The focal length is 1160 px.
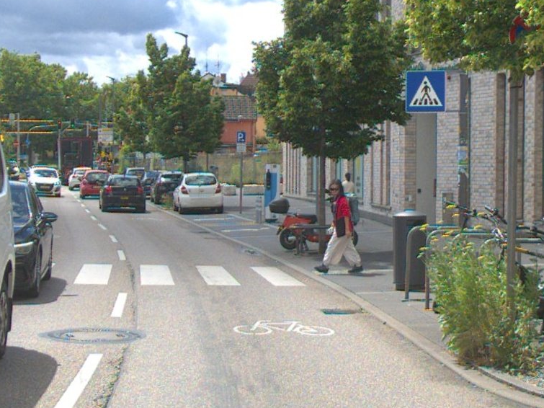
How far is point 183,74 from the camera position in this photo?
1919 inches

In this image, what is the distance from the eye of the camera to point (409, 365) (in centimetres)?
989

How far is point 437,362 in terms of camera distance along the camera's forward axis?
10049 mm

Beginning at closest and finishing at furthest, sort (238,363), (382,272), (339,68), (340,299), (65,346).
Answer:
(238,363), (65,346), (340,299), (382,272), (339,68)

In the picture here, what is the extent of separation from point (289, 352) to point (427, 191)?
22.1 m

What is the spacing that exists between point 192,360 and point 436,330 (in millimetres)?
3026

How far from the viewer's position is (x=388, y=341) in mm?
11394

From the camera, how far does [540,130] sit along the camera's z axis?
25473mm

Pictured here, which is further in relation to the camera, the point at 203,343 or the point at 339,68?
the point at 339,68

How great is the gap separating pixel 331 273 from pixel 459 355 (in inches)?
355

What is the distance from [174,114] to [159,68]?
2.73 meters

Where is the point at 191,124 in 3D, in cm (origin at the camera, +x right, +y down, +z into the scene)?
(-335, -315, 4849)

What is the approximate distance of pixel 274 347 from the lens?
35.9 feet

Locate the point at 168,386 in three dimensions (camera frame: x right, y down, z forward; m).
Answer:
(-0.77, 1.29, 8.70)

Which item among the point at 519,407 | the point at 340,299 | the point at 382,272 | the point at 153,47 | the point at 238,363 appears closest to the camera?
the point at 519,407

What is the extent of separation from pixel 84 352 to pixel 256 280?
7.85 m

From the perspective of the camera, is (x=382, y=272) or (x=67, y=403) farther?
(x=382, y=272)

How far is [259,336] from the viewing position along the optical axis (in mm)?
11644

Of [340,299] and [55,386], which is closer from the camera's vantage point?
[55,386]

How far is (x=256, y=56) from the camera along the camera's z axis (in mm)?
24186

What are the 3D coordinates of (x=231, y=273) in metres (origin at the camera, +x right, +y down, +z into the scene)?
(-0.67, 1.11, 19.48)

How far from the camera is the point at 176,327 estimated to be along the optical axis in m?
12.2

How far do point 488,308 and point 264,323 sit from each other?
3.59 metres
